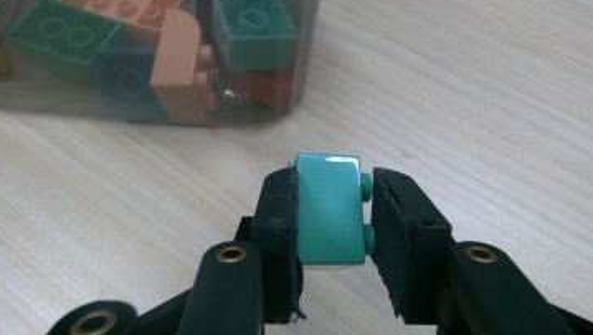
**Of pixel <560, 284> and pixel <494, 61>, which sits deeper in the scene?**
pixel <494, 61>

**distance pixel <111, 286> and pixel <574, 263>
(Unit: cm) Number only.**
21.8

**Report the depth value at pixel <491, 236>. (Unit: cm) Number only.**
17.4

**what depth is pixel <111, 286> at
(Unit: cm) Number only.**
16.2

